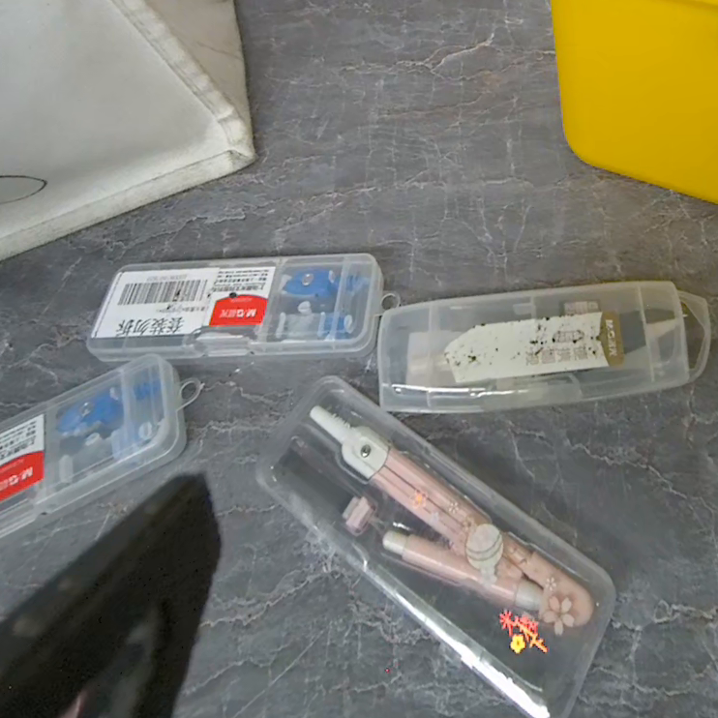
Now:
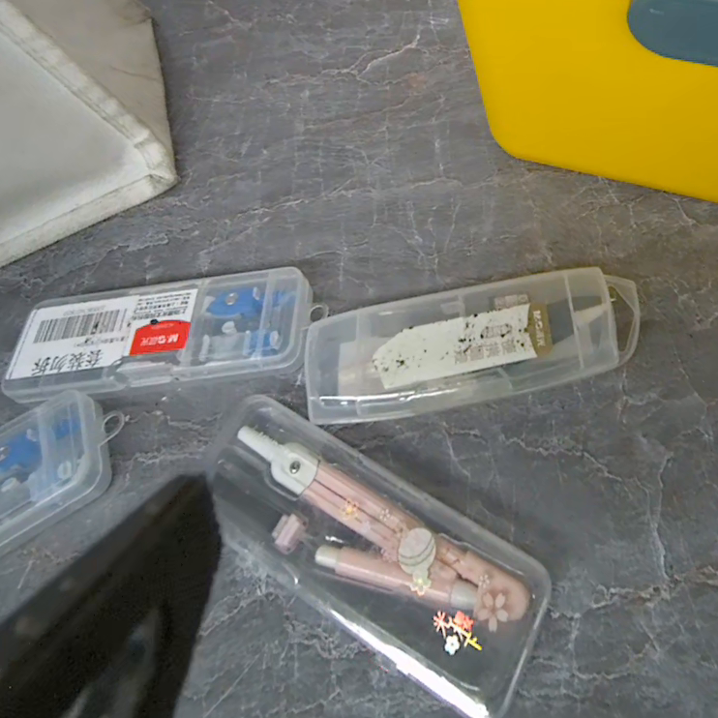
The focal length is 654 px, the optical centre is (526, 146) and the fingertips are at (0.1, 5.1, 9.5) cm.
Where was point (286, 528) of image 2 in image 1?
[357, 510]
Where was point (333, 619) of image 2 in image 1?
[398, 603]
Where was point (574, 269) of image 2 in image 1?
[645, 281]
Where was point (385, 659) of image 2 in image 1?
[449, 649]
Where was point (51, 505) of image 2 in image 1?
[131, 463]
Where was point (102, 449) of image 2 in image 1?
[178, 414]
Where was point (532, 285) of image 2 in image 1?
[603, 294]
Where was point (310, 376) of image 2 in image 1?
[381, 363]
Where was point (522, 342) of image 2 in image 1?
[593, 349]
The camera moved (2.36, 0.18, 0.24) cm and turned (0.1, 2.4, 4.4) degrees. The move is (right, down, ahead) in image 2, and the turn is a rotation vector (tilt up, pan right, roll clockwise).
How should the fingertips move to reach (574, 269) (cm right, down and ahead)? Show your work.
In image 1: (645, 281)
Lens distortion: small
Without the rotation = (645, 281) rotated by (-0.1, -2.4, -4.4) degrees = (627, 273)
Disparity in x = 627 - 574 = 53 px
Pixels from centre = 627 - 526 = 101 px
Depth = (focal length · move right - pixels from centre · move ahead) / disparity = (654 · 2.36 - 101 · 0.24) / 53 = (1543.44 - 24.24) / 53 = 1519.2 / 53 = 28.7 cm
Right of the camera ≈ 2.1 cm
Down from the camera ≈ 5.0 cm
From the fingertips = (right, down, depth) - fingertips = (2.1, 5.0, 28.7) - (0.1, 5.1, 9.5) = (2.0, -0.1, 19.2) cm
If I closed now, would that point be between the fingertips? no
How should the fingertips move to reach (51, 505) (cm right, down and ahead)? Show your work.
In image 1: (131, 463)
Lens distortion: small
Without the rotation = (131, 463) rotated by (-0.1, -2.4, -4.4) degrees = (119, 504)
Disparity in x = 119 - 51 = 68 px
Pixels from centre = 119 - 526 = -407 px
Depth = (focal length · move right - pixels from centre · move ahead) / disparity = (654 · 2.36 - (-407) · 0.24) / 68 = (1543.44 - (-97.68)) / 68 = 1641.12 / 68 = 24.1 cm
Right of the camera ≈ -17.6 cm
Down from the camera ≈ 12.4 cm
From the fingertips = (right, down, depth) - fingertips = (-17.6, 12.4, 24.1) - (0.1, 5.1, 9.5) = (-17.7, 7.3, 14.6) cm
If I closed now, would that point be between the fingertips? no
